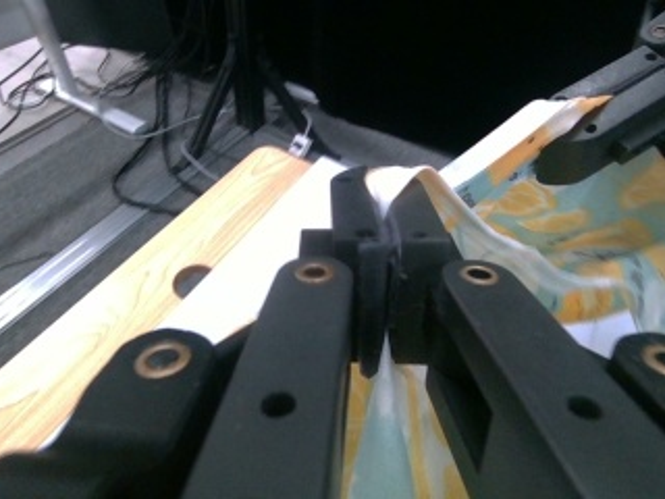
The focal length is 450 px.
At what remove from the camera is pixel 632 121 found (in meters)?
0.144

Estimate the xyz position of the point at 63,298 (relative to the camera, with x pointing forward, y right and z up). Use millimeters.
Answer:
(1164, -690, -125)

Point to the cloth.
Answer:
(564,240)

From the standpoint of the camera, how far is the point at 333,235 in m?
0.091

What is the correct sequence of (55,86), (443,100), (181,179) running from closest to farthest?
1. (443,100)
2. (181,179)
3. (55,86)

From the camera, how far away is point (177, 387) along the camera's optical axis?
0.190ft

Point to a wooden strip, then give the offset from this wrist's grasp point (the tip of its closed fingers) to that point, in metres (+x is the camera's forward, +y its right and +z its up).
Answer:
[107,321], offset (0.356, -0.237, -0.078)

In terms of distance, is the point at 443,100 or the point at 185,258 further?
the point at 443,100

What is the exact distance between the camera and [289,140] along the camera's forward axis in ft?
5.512

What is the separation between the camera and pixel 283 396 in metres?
0.056

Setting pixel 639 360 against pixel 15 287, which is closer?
pixel 639 360

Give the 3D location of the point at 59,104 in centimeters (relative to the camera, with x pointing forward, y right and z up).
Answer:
(167.3, -100.8, 53.3)

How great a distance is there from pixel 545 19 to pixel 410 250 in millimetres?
1230

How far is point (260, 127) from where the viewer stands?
170.5cm

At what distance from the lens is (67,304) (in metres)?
1.153

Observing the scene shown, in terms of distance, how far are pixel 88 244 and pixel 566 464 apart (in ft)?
4.671

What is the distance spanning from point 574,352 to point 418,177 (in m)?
0.067

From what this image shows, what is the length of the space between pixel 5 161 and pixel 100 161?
0.289 m

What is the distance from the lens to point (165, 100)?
169.8 cm
